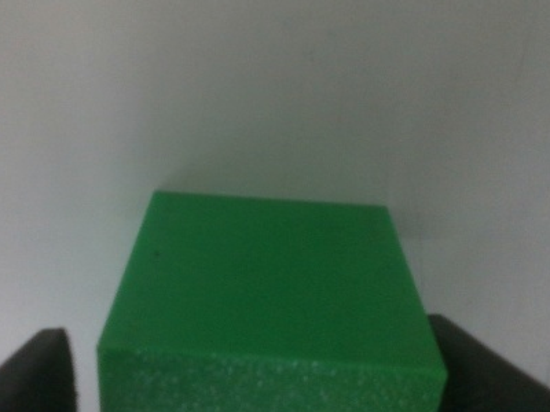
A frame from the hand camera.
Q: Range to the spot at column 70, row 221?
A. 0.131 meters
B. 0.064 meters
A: A
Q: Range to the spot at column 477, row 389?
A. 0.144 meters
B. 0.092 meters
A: B
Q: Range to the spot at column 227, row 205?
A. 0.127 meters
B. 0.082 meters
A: A
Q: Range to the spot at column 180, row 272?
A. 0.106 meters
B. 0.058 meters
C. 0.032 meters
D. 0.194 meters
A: A
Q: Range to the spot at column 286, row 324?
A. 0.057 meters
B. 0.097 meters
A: B
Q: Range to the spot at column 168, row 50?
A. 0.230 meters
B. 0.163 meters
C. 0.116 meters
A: C
